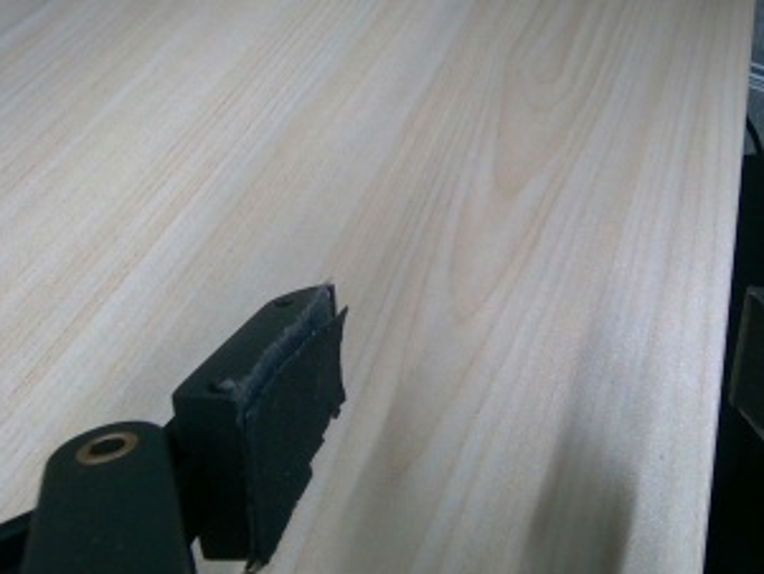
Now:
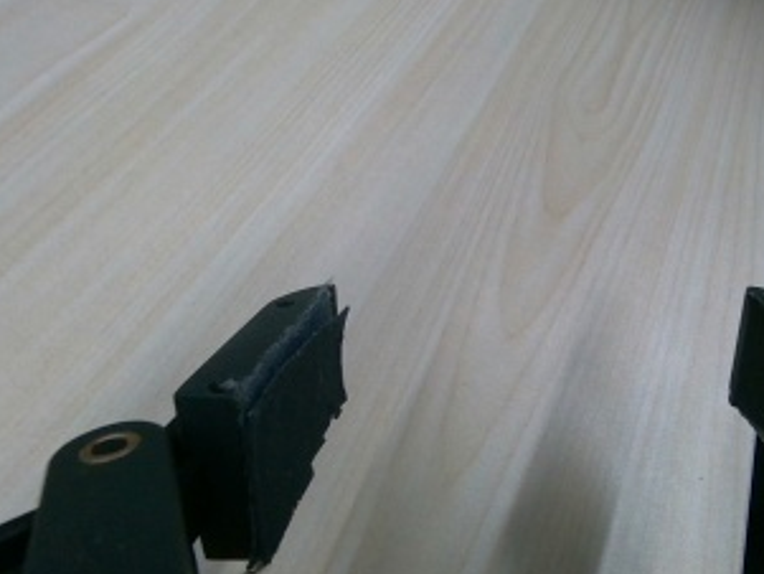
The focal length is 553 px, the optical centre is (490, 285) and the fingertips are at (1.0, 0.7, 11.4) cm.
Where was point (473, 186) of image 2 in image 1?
[420, 165]
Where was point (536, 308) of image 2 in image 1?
[488, 289]
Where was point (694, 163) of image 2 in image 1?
[653, 130]
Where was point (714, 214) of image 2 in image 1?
[674, 182]
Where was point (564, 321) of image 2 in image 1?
[518, 301]
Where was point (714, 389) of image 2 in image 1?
[674, 364]
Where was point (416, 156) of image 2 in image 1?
[360, 137]
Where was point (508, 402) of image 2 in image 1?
[459, 389]
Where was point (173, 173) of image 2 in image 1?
[101, 168]
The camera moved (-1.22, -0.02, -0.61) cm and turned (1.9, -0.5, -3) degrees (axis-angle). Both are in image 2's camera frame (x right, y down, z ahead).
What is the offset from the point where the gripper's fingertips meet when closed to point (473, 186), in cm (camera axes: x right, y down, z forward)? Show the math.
Match in image 1: (420, 165)
Lens distortion: small
Corrected for the turn = (420, 165) rotated by (-1.9, 0.5, 3) degrees = (431, 181)
Parallax in x = 431 − 473 = -42 px
Pixels from centre = 431 − 490 = -59 px
Depth = (focal length × move right − pixels from centre × move ahead) / parallax = (553 × (-1.22) − (-59) × (-0.61)) / (-42) = (-674.66 − 35.99) / (-42) = -710.65 / (-42) = 16.9 cm
Right of the camera = (x − centre x) × depth / focal length = (473 − 490) × 16.9 / 553 = -0.5 cm
Down from the camera = (y − centre y) × depth / focal length = (186 − 285) × 16.9 / 553 = -3.0 cm
From the fingertips = (right, down, depth) − fingertips = (-0.5, -3.0, 16.9) − (1.0, 0.7, 11.4) = (-1.5, -3.7, 5.5) cm
Would the fingertips close on that exact spot? no
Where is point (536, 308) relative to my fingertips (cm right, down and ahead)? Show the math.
Match in image 1: (488, 289)
Lens distortion: small
Corrected for the turn = (488, 289) rotated by (-1.9, 0.5, 3) degrees = (492, 307)
Parallax in x = 492 − 536 = -44 px
Pixels from centre = 492 − 490 = 2 px
Depth = (focal length × move right − pixels from centre × move ahead) / parallax = (553 × (-1.22) − 2 × (-0.61)) / (-44) = (-674.66 − (-1.22)) / (-44) = -673.44 / (-44) = 15.3 cm
Right of the camera = (x − centre x) × depth / focal length = (536 − 490) × 15.3 / 553 = 1.3 cm
Down from the camera = (y − centre y) × depth / focal length = (308 − 285) × 15.3 / 553 = 0.6 cm
From the fingertips = (right, down, depth) − fingertips = (1.3, 0.6, 15.3) − (1.0, 0.7, 11.4) = (0.3, -0.1, 3.9) cm
Would the fingertips close on that exact spot? no
